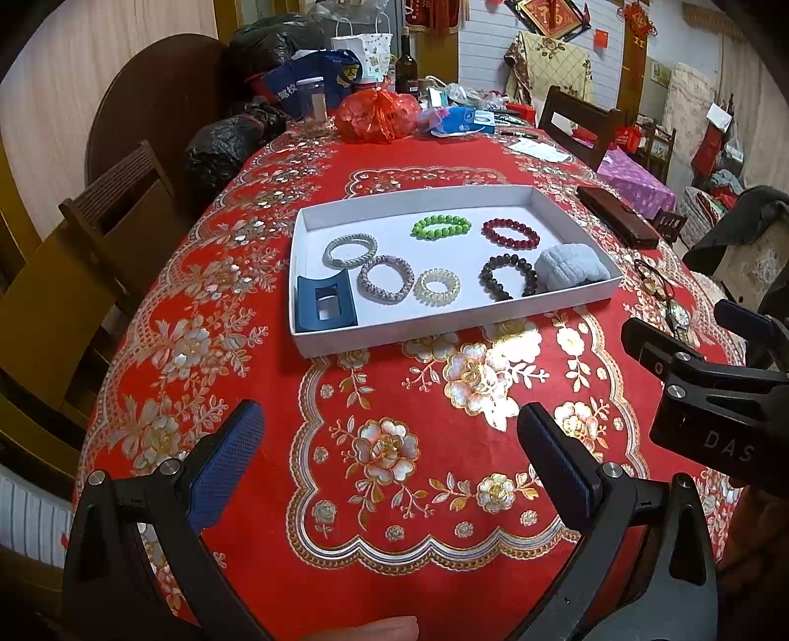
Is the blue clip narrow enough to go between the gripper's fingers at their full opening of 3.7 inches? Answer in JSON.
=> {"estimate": true}
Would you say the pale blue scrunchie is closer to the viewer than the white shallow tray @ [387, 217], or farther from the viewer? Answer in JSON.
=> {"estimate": "closer"}
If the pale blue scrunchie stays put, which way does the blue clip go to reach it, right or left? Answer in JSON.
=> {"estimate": "right"}
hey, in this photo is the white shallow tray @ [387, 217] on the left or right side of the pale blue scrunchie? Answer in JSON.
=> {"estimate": "left"}
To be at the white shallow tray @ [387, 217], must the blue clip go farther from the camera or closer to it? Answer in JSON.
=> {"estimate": "farther"}
